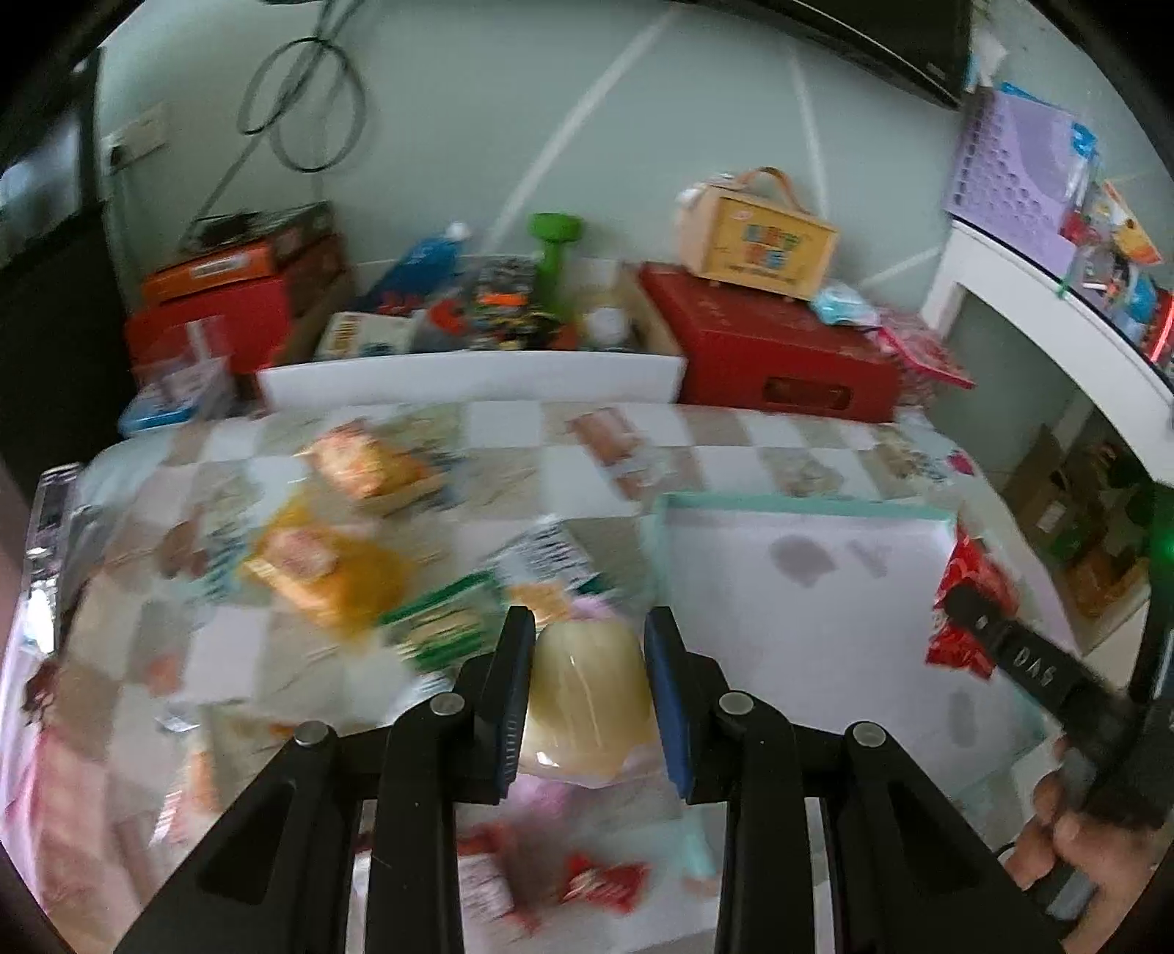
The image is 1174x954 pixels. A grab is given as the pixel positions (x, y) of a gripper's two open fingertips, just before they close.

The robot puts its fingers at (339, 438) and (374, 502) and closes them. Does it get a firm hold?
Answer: No

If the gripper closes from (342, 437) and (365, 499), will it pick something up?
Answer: No

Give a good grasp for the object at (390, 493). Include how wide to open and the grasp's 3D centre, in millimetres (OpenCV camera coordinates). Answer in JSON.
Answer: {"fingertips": [[332, 517], [409, 451]], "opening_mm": 77, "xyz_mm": [-147, -16, 287]}

